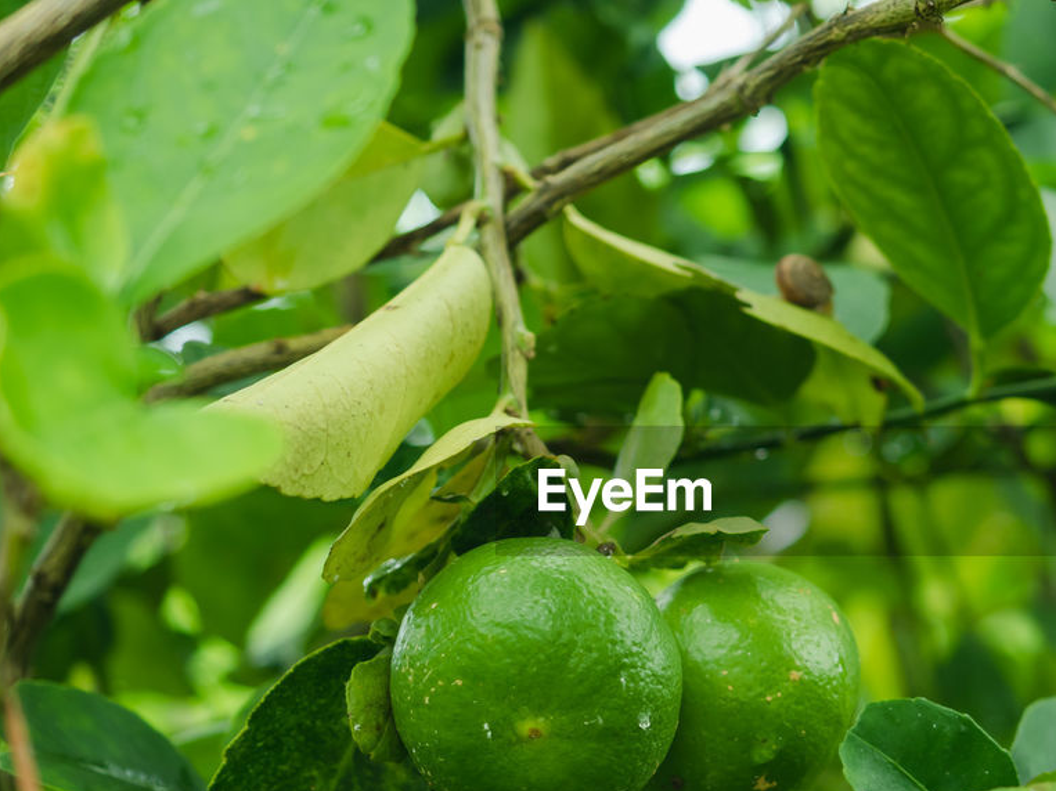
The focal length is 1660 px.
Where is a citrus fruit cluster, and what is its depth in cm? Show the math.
Pixel: (615, 697)
Endpoints: (395, 712), (856, 681)
Apparent size = sqrt((856 - 395)**2 + (712 - 681)**2) = 462 px
Physical size ~ 7.7 cm
Depth = focal length * physical size / apparent size = 1660 * 7.7 / 462 = 27.7 cm
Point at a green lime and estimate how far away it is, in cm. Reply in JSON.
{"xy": [534, 686], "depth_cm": 26.7}
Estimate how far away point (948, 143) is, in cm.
35.7
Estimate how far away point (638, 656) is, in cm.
27.2
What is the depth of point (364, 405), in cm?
27.6
